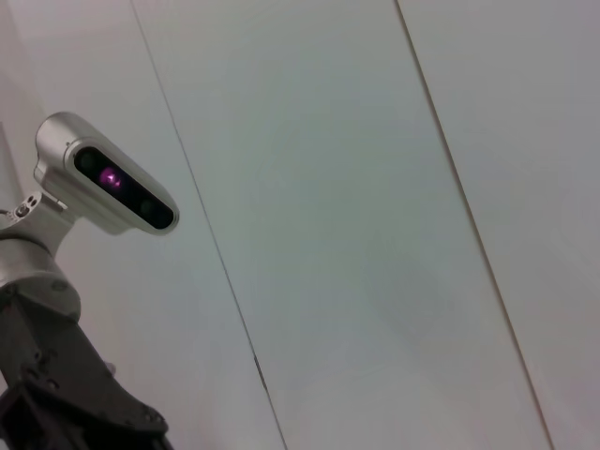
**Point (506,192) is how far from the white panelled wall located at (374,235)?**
132 millimeters.

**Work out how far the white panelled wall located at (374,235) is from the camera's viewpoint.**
509 millimeters.

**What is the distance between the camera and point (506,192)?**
413 millimeters.

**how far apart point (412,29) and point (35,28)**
721 millimeters.

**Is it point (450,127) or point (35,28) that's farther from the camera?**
Point (35,28).

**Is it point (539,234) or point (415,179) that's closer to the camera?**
Point (539,234).

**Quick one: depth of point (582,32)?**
359 millimeters.

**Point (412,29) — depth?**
439 millimeters.

